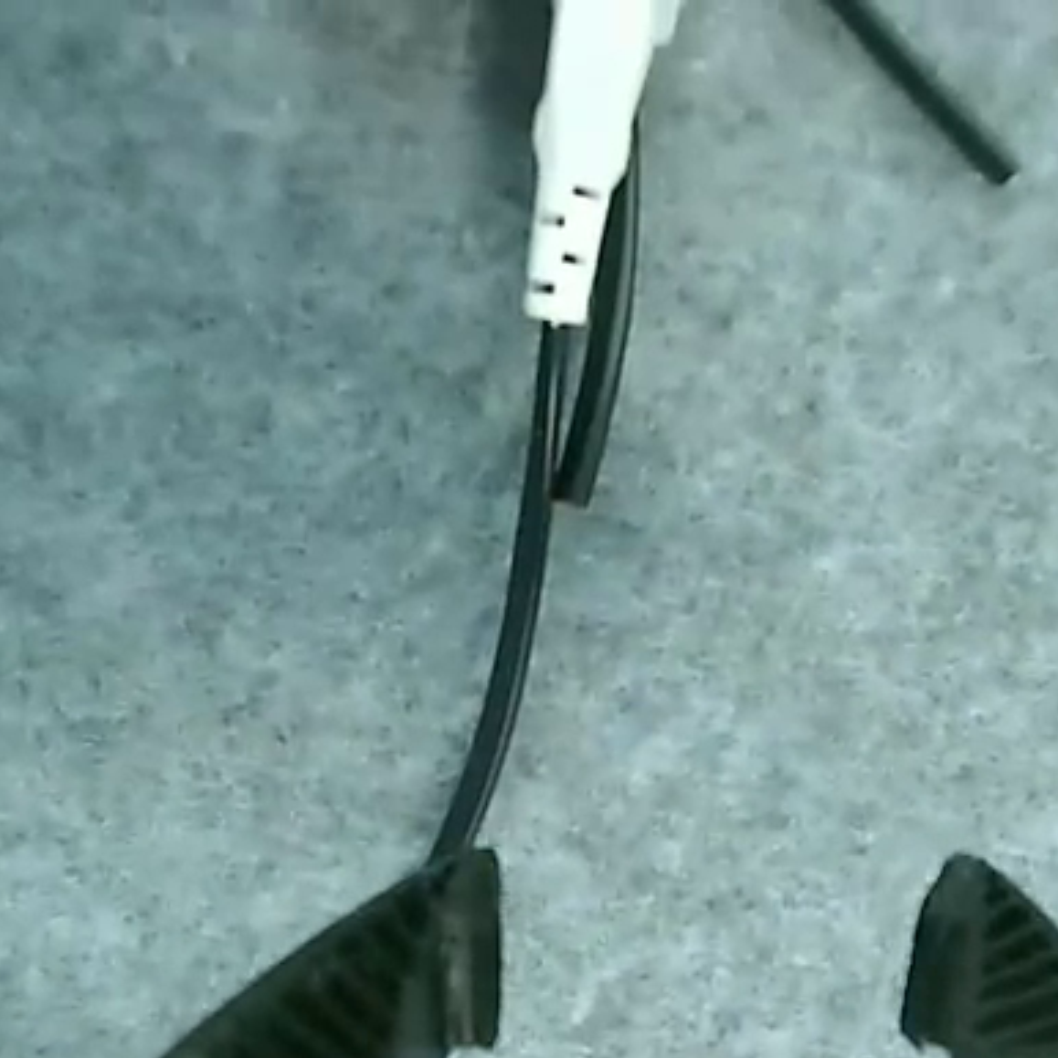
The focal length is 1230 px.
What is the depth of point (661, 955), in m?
0.17
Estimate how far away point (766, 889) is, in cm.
17.2
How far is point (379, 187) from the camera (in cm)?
15.3
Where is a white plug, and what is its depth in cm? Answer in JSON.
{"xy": [590, 141], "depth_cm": 13.4}
